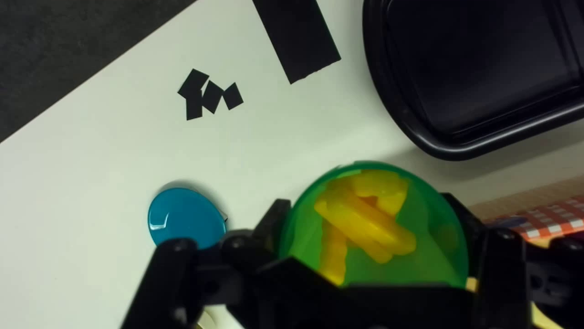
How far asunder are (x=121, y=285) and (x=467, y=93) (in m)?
0.45

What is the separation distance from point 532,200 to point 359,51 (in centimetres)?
18.5

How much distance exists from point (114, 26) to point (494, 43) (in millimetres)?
1220

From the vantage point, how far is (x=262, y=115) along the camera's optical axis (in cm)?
31.8

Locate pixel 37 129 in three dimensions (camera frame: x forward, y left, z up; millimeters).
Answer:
(391, 298, 42)

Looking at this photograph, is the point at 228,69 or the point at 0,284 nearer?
the point at 228,69

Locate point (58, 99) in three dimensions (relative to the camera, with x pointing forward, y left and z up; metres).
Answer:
(1.286, 0.903, 0.250)

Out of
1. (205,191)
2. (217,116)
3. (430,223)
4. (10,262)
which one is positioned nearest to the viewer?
(430,223)

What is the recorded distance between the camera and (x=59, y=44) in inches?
47.67

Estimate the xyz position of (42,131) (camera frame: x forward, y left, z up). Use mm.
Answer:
(390, 293, 39)

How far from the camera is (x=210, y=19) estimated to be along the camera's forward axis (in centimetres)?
30.2

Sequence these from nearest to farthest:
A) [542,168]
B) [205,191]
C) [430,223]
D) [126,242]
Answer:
[430,223] → [542,168] → [205,191] → [126,242]

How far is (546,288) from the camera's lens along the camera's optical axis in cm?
11.4

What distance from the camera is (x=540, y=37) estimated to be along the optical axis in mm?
243

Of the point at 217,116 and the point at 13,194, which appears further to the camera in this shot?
the point at 13,194

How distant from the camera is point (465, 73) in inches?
10.36

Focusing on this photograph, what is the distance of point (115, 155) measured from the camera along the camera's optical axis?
374 mm

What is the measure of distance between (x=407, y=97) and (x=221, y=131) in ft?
0.58

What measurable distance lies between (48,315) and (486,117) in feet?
2.04

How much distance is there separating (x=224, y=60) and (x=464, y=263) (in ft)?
0.85

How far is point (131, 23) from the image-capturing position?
3.647ft

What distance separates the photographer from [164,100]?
338 millimetres

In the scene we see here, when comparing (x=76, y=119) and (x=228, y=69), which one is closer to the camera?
(x=228, y=69)
